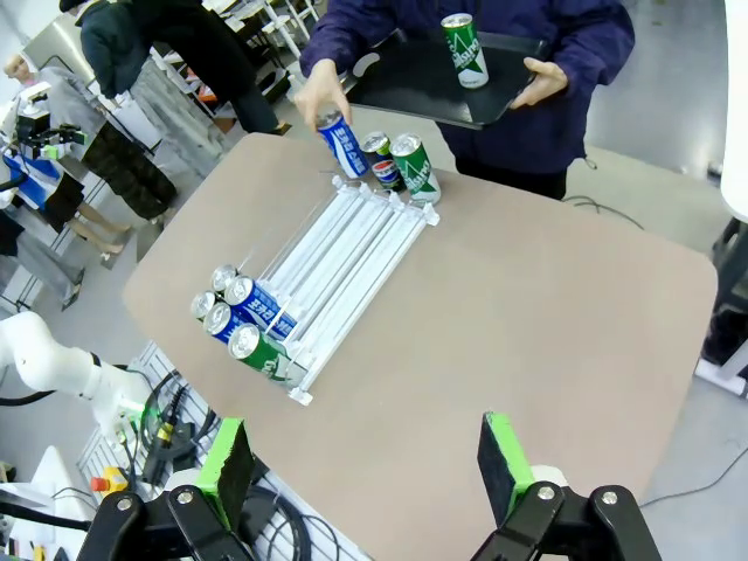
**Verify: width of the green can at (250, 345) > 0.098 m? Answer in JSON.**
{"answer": false}

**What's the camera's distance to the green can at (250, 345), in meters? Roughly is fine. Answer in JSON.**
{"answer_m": 0.55}

